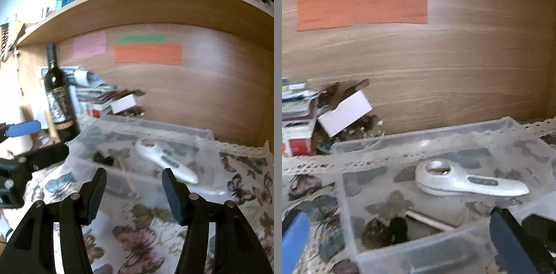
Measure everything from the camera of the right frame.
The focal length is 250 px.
Q: If you measured straight from the small white carton seen at [344, 113] to the thin metal stick seen at [428, 219] with a ruler, what would you get (cm)?
A: approximately 17.9 cm
Q: Using depth, how far is the point at [522, 153] from the point at [439, 104] (cm)?
A: approximately 17.4 cm
Q: What is the distance between the camera and the small white carton seen at [344, 113] (cm)?
A: approximately 32.3 cm
Q: What's the camera depth reading for the thin metal stick seen at [428, 219] (cm)?
A: approximately 25.6 cm
Q: Is the point at [510, 12] farther from the camera than the point at [311, 36]? Write 1 for yes and 0 for no.
A: 1
Q: the point at [439, 104] further than 100 cm from cam
Write 1 for yes and 0 for no.
A: 0
Q: Roughly how far is the point at [530, 50] from the point at [311, 36] in the actual scene (cm)?
A: approximately 42.3 cm
